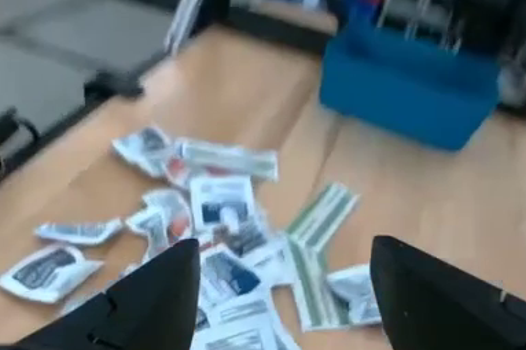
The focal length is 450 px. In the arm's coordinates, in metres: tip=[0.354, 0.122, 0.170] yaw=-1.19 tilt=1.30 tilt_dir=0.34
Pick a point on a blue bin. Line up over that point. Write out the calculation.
Blue bin: pixel (418, 88)
Spot straight below the gripper: below the picture
Error right in the picture ~ 0.187 m
Error up in the picture ~ 0.348 m
Picture right, in the arm's axes = (cos(yaw), sin(yaw)) = (cos(-1.19), sin(-1.19)) = (0.372, -0.928)
Picture up, in the arm's axes = (-sin(yaw), cos(yaw)) = (0.928, 0.372)
Move = error right * picture right + error up * picture up = 0.187 * (0.372, -0.928) + 0.348 * (0.928, 0.372) = (0.393, -0.044) m
New position = tip + move = (0.354, 0.122) + (0.393, -0.044) = (0.747, 0.078) m
Length of the move = sqrt(0.393**2 + (-0.044)**2) = 0.395 m
Already lined up (within 0.02 m)? 0.395 >= 0.02, so no
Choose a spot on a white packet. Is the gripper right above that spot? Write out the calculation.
White packet: pixel (41, 279)
Spot straight below the gripper: below the picture
Error right in the picture ~ -0.121 m
Error up in the picture ~ 0.114 m
Picture right, in the arm's axes = (cos(yaw), sin(yaw)) = (cos(-1.19), sin(-1.19)) = (0.372, -0.928)
Picture up, in the arm's axes = (-sin(yaw), cos(yaw)) = (0.928, 0.372)
Move = error right * picture right + error up * picture up = -0.121 * (0.372, -0.928) + 0.114 * (0.928, 0.372) = (0.061, 0.155) m
New position = tip + move = (0.354, 0.122) + (0.061, 0.155) = (0.415, 0.277) m
Length of the move = sqrt(0.061**2 + 0.155**2) = 0.167 m
Lined up (within 0.02 m)? 0.167 >= 0.02, so no
